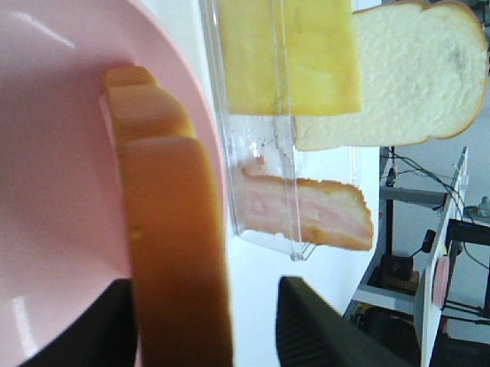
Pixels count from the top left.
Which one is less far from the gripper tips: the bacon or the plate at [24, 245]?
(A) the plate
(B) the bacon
A
